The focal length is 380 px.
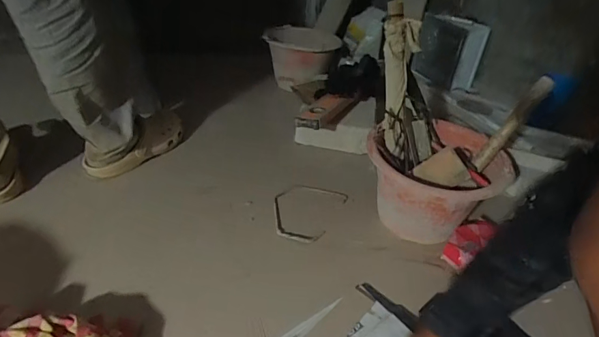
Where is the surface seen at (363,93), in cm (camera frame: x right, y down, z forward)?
(17.8, -20.6, 105.4)

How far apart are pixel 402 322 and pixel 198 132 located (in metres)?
0.54

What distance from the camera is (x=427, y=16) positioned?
3.391ft

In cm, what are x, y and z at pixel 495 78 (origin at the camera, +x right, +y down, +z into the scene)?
(59.2, -27.1, 115.3)

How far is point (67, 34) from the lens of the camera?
60.5 centimetres

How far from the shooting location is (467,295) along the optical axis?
40.8cm

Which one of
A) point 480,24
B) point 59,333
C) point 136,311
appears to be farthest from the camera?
point 480,24

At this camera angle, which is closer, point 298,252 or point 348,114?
point 298,252

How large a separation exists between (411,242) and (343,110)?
405mm

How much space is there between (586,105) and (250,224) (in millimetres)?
823

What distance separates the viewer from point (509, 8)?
1.12 m

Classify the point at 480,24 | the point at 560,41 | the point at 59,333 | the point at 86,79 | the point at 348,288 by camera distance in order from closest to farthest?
the point at 59,333, the point at 86,79, the point at 348,288, the point at 560,41, the point at 480,24

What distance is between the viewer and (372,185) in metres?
0.93

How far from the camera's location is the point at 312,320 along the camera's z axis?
568 millimetres

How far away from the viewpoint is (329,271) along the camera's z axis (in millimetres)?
724

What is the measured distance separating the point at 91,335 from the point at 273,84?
0.75 m

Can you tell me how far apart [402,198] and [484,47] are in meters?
0.80

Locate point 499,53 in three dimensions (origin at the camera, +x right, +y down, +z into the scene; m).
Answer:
(0.586, -0.336, 1.119)

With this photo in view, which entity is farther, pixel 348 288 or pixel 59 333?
pixel 348 288

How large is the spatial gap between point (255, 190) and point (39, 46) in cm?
47.9

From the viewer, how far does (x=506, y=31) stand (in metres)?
1.14

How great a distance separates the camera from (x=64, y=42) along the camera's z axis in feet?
2.02
